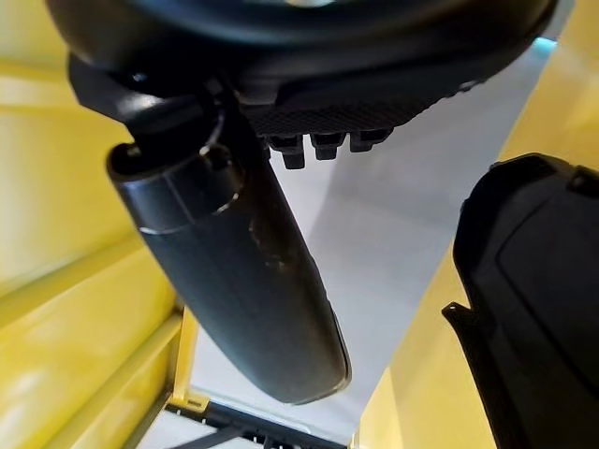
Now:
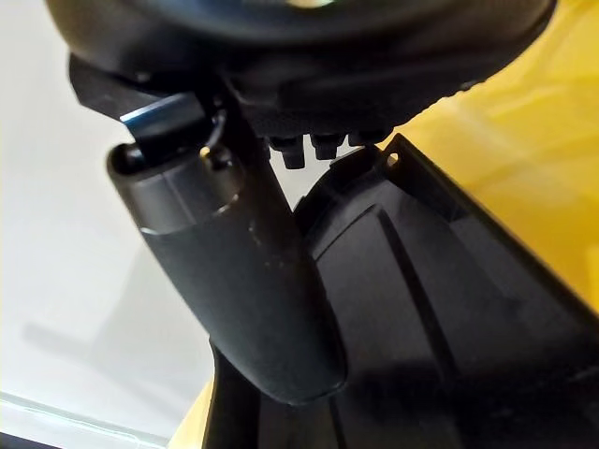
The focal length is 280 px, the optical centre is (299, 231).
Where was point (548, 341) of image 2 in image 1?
out of view
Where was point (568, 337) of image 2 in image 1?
out of view
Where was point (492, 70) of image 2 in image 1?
on the gripper
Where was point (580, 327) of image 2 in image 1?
on the gripper
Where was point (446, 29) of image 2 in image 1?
on the gripper
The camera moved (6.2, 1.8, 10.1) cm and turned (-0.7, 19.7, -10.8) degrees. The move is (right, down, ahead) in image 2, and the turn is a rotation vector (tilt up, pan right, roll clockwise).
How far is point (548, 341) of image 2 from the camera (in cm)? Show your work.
Match in image 1: out of view, so can't triangulate
Depth by eye ≈ 7.4 cm
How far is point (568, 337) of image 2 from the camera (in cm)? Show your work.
Match in image 1: out of view, so can't triangulate
Depth by eye ≈ 7.2 cm
